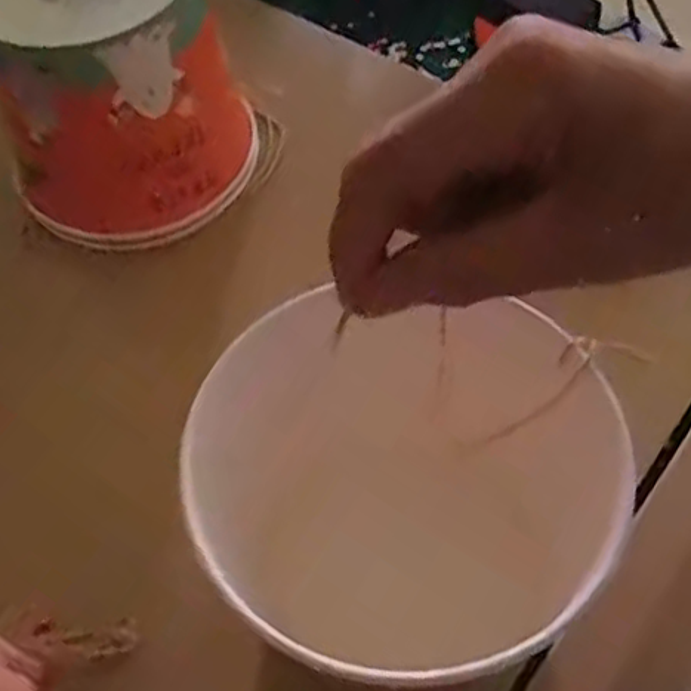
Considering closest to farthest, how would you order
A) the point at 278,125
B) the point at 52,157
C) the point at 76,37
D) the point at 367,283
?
the point at 367,283 < the point at 76,37 < the point at 52,157 < the point at 278,125

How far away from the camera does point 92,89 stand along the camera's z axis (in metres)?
0.48

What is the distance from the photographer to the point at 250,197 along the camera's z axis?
1.959 ft

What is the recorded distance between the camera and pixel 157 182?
52.5 cm

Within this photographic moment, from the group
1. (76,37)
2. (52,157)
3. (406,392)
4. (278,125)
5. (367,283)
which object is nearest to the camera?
(367,283)

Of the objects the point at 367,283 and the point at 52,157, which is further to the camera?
the point at 52,157

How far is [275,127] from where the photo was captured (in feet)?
2.01

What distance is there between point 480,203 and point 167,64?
30.7 cm

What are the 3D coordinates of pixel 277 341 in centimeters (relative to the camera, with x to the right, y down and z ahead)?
(-2.8, -0.2, 35.7)

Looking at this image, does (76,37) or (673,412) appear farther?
(76,37)

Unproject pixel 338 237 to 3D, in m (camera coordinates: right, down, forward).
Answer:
(-0.002, -0.029, 0.236)

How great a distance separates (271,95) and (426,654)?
398 mm

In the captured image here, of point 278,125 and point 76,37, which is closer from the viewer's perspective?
point 76,37

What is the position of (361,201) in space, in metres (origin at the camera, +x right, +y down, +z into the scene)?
(0.004, -0.038, 0.229)

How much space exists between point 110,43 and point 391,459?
26.4 cm

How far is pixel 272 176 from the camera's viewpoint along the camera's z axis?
23.68 inches

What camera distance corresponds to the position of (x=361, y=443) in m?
0.37

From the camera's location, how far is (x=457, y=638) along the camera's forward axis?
0.38m

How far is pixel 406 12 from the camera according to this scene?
695mm

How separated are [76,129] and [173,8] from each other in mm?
89

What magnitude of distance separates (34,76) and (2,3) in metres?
0.05

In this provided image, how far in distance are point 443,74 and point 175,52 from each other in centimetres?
24.4

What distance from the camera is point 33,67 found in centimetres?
46.6
